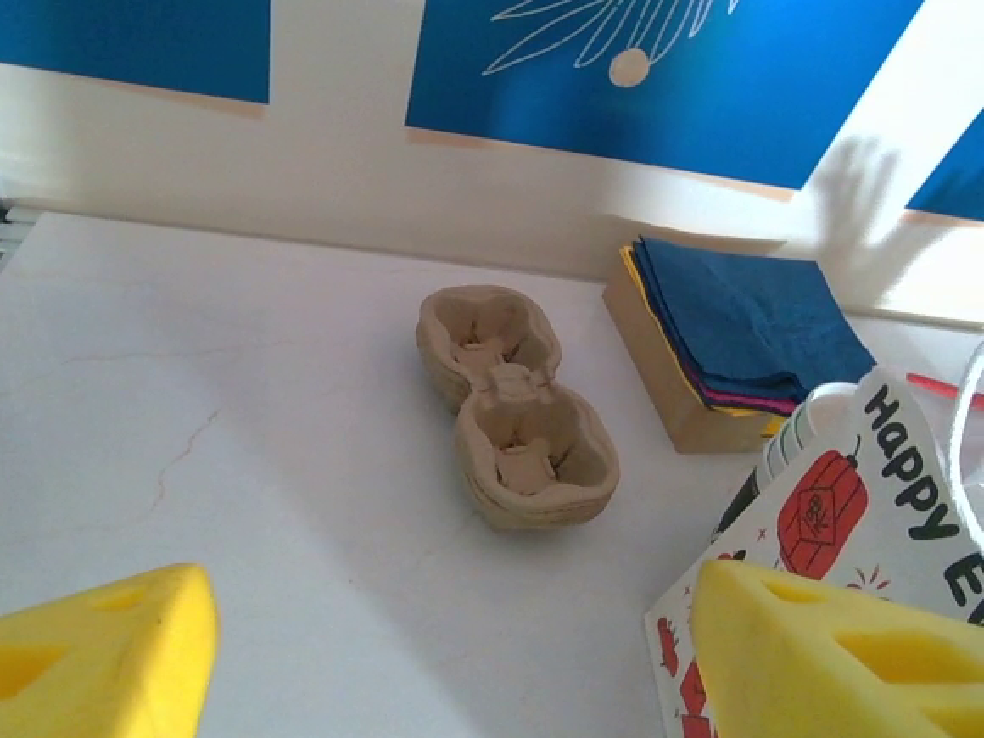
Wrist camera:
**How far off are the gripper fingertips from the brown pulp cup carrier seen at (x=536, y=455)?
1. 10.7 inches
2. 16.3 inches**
2.

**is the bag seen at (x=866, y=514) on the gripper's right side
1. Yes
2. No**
1.

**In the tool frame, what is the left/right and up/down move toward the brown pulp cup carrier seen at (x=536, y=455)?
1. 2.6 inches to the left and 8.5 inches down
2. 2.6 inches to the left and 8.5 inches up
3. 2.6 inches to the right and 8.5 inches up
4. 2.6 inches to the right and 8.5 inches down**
4.

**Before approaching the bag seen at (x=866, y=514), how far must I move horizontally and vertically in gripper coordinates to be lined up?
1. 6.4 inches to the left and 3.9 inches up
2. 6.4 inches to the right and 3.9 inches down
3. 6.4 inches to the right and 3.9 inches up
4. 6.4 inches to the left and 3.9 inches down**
2.

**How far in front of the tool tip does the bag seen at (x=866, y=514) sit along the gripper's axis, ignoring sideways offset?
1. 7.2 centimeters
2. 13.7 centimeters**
2.

